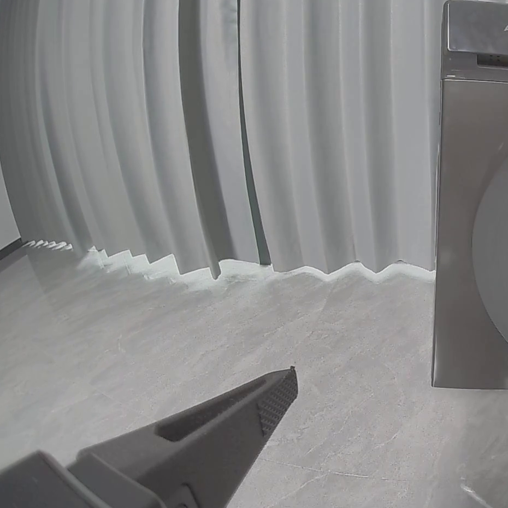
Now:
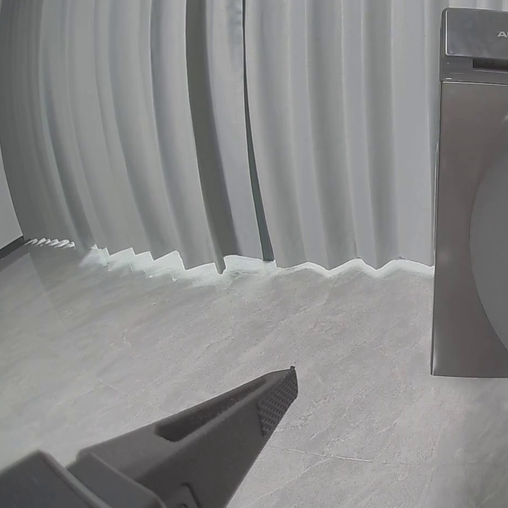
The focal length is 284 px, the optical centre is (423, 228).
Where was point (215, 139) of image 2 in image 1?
[210, 140]
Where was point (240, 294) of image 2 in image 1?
[236, 300]
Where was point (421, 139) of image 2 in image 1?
[422, 140]
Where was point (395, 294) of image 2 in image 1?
[394, 300]
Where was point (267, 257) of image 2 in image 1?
[264, 260]
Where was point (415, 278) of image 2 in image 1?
[416, 283]
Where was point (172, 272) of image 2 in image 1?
[169, 276]
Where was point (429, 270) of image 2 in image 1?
[430, 274]
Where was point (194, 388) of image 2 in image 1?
[188, 398]
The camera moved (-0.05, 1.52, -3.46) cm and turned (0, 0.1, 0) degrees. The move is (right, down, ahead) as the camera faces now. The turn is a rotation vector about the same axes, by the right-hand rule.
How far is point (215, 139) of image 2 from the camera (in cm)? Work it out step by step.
In image 1: (210, 140)
Lens distortion: too large to triangulate
Estimated depth ≈ 96.8 cm
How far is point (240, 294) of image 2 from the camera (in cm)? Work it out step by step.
In image 1: (236, 300)
Lens distortion: too large to triangulate
Estimated depth ≈ 103.8 cm
